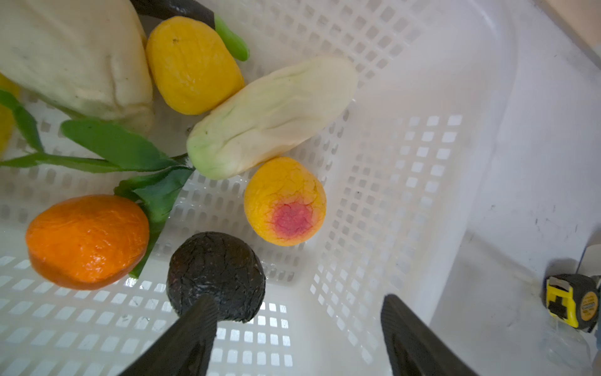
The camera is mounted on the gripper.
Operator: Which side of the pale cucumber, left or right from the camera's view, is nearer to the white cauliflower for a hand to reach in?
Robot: left
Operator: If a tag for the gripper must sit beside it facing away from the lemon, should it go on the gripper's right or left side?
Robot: right
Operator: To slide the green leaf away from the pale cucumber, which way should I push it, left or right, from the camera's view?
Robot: left
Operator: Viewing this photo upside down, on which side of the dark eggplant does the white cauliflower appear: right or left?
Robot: right
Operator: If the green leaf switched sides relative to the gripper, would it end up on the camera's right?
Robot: yes
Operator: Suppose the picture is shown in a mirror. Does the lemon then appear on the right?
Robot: yes
